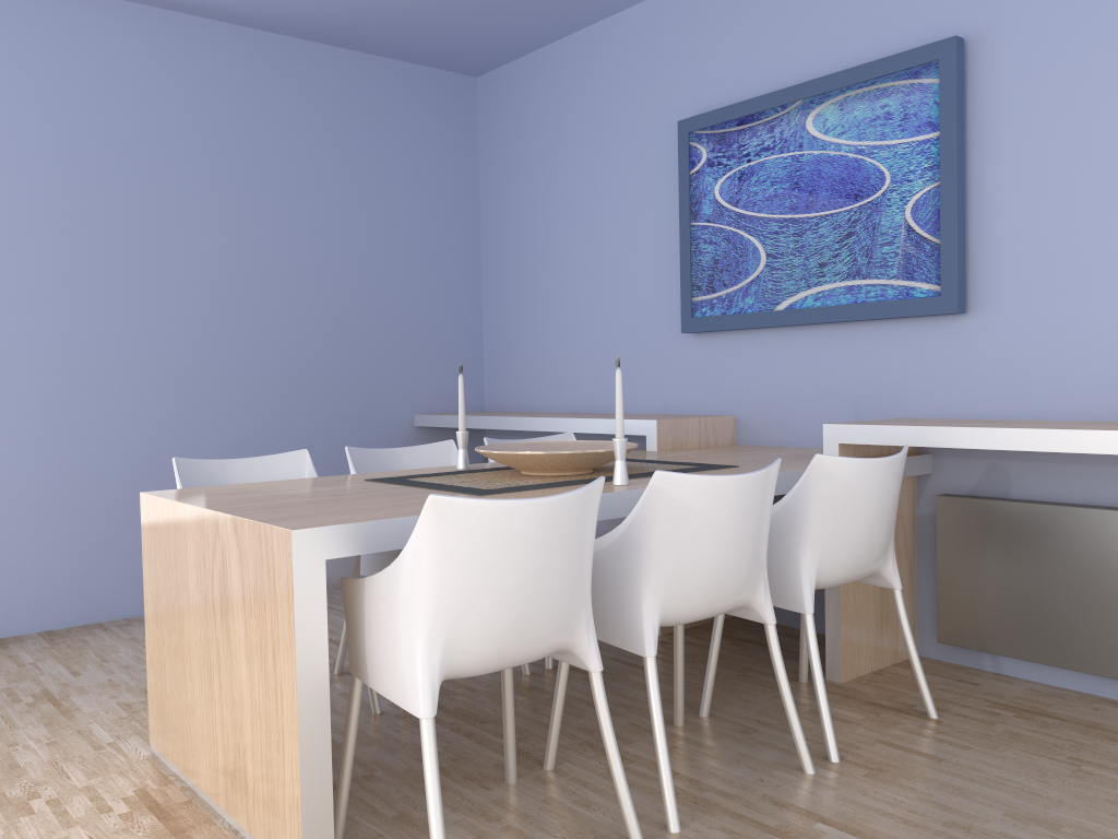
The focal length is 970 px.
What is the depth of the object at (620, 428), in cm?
257.7
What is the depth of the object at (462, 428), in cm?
316.7
